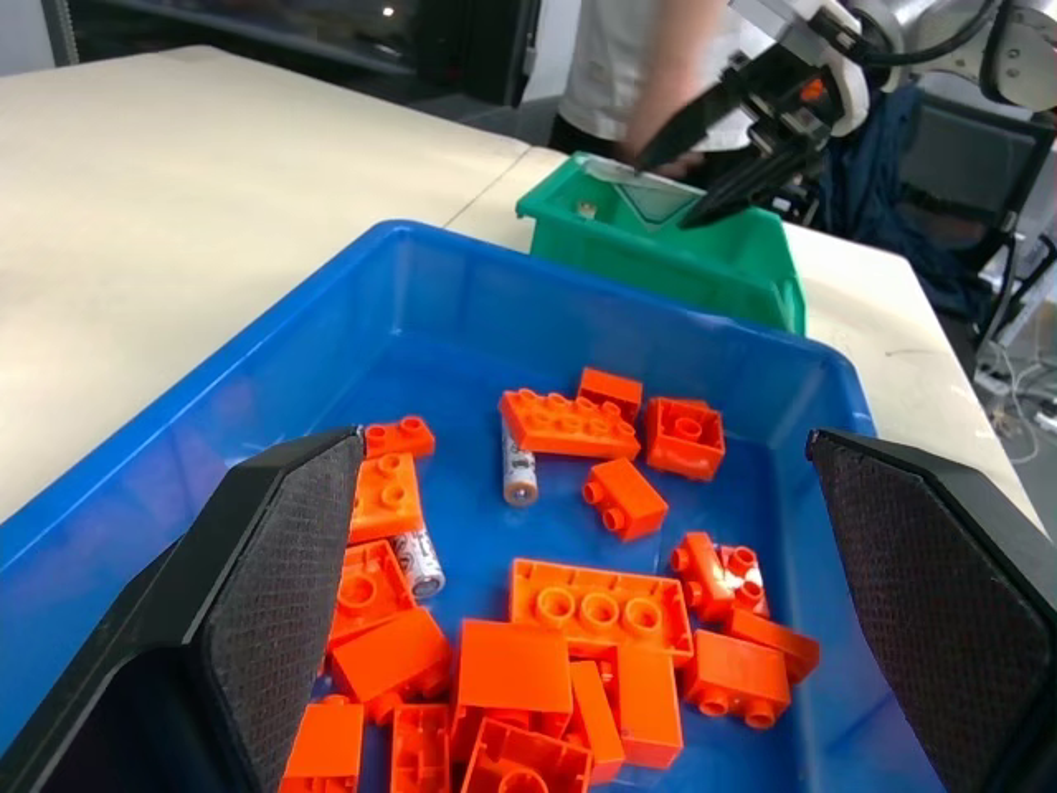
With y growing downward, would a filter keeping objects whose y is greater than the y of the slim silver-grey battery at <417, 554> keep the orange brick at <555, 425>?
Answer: no
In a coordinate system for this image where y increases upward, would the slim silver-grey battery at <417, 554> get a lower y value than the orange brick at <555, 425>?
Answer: yes
